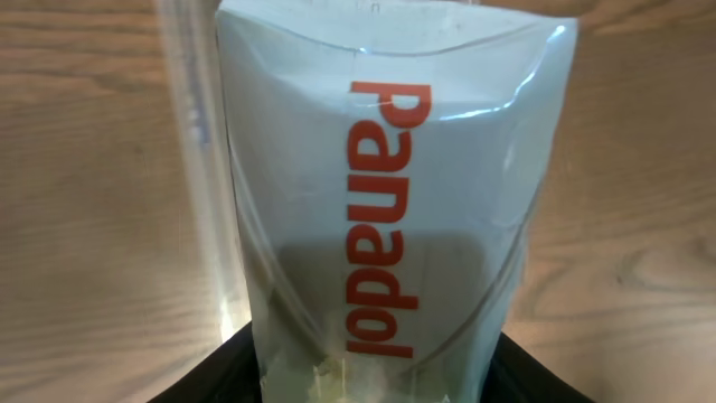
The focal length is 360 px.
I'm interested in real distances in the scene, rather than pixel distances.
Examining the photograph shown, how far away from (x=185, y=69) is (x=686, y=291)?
45.0cm

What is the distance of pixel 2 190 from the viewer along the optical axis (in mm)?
228

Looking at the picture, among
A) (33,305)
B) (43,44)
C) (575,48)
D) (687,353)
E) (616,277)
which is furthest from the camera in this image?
(687,353)

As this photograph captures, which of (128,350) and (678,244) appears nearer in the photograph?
(128,350)

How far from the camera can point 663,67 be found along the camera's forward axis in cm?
28.5

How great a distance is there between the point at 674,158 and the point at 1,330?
0.52 m

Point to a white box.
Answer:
(380, 224)

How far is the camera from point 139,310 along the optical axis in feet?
0.83

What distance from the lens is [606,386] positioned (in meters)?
0.33

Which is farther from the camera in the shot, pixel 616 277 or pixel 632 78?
pixel 616 277

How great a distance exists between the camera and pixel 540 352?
1.022 ft

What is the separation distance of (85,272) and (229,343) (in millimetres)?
234

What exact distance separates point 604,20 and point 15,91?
1.327 feet

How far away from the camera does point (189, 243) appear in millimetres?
251

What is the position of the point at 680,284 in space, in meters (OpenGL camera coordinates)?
(0.288, -0.074, -0.323)

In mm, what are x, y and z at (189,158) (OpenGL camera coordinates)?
(-114, 29, -242)

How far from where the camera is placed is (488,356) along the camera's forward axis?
0.07 m

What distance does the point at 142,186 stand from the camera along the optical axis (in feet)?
0.79
